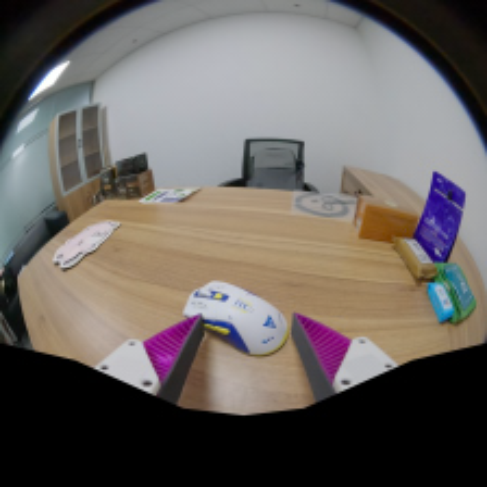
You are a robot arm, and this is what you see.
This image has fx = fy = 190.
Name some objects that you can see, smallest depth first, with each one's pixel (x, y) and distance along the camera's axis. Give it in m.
white computer mouse: [248, 322], 0.169 m
brown cardboard box: [383, 220], 0.306 m
transparent sheet: [303, 203], 0.501 m
brown cardboard box: [135, 185], 0.616 m
colorful paper booklet: [159, 196], 0.621 m
wooden cabinet: [359, 181], 0.772 m
black mesh office chair: [270, 164], 1.109 m

